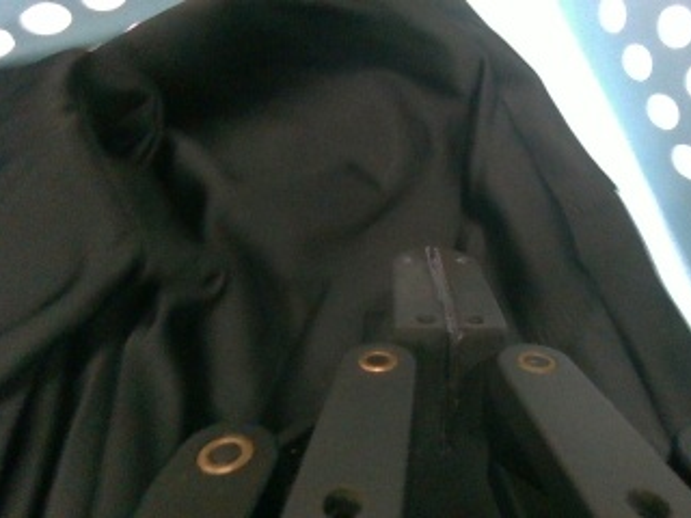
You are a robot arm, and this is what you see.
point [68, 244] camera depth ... 0.16 m
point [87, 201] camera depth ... 0.16 m
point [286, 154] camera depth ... 0.17 m
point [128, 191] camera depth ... 0.16 m
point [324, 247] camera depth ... 0.16 m
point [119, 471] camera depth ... 0.13 m
